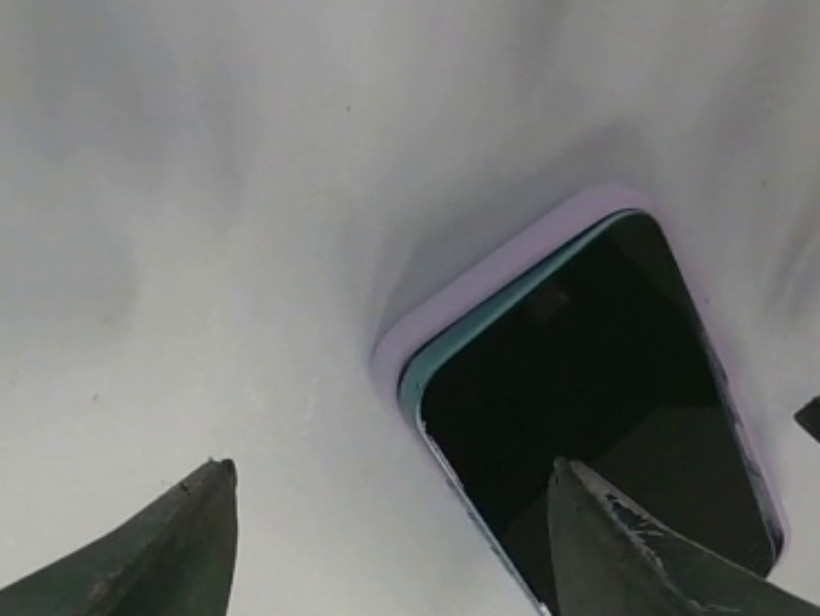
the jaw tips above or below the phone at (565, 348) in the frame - Below
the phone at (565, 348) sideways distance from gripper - Right: 1.5 inches
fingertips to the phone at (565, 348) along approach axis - 1.9 inches
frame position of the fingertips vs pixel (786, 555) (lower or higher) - Higher
